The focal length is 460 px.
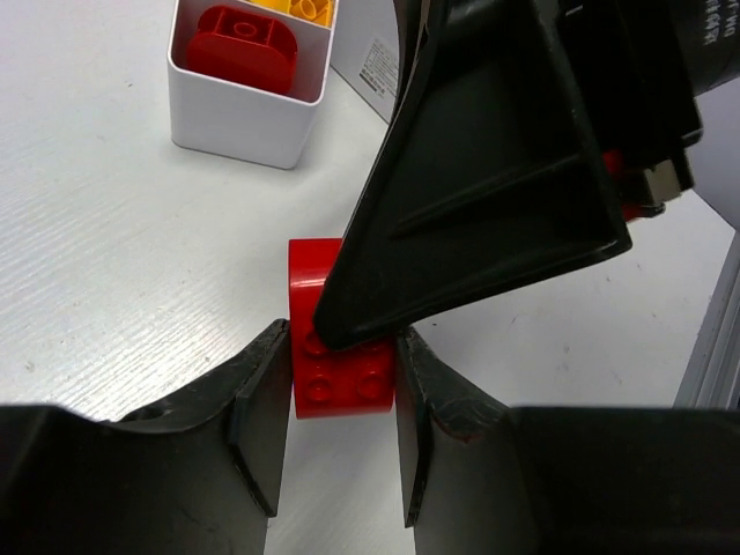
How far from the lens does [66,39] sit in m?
0.33

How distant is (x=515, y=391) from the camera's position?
0.34 m

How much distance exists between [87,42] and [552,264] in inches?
14.69

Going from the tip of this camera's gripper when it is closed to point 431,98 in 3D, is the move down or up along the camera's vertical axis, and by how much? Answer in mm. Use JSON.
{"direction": "up", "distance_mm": 62}

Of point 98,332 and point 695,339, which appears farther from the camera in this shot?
point 695,339

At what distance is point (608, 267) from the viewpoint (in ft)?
1.42

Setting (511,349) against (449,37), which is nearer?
(449,37)

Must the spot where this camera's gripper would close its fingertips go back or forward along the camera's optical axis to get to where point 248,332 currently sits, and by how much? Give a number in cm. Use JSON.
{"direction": "forward", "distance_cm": 13.7}

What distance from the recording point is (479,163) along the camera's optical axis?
0.375 feet

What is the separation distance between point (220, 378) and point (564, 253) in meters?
0.09

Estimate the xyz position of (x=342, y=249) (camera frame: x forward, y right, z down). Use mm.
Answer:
(122, -5, -9)

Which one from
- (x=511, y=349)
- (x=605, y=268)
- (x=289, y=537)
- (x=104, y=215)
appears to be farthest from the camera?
(x=605, y=268)

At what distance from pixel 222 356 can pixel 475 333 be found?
0.609ft

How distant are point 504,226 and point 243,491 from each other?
8.7 cm

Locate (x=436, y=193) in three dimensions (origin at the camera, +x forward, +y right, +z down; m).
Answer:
(0.117, 0.019, -0.023)

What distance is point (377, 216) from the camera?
11.9 cm

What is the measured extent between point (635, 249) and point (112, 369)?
472mm

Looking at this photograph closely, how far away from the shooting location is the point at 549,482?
34 mm

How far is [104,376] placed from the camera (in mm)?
248

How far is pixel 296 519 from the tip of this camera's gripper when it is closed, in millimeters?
158

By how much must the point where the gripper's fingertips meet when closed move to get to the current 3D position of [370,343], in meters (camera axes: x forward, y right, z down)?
(-0.015, 0.008, 0.002)

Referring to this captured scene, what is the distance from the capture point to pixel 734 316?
1.532ft

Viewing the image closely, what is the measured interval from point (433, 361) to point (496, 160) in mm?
53

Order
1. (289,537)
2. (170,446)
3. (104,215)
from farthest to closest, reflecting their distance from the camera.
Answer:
1. (104,215)
2. (289,537)
3. (170,446)

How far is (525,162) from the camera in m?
0.11

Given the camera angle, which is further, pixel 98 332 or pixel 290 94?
pixel 290 94

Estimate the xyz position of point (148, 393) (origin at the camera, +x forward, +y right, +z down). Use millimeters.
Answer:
(252, -119, 62)
